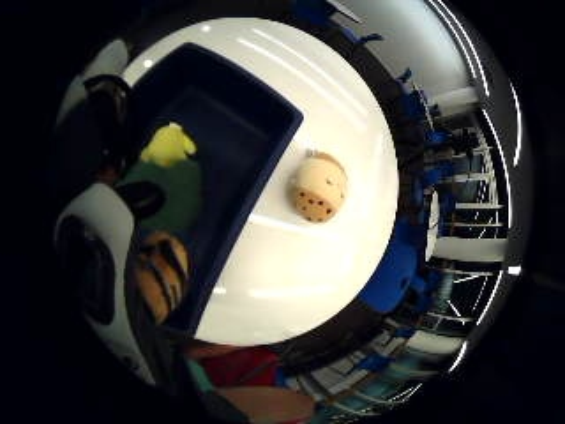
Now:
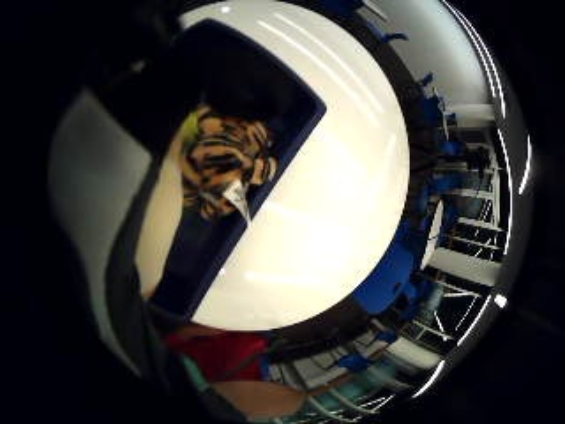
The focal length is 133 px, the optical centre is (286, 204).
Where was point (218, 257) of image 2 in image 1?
[210, 272]
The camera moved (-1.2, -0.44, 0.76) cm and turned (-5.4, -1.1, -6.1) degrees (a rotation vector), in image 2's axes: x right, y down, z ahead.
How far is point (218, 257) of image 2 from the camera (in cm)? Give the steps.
Match in image 1: (210, 272)
Lens distortion: too large to triangulate
Depth: about 13.5 cm
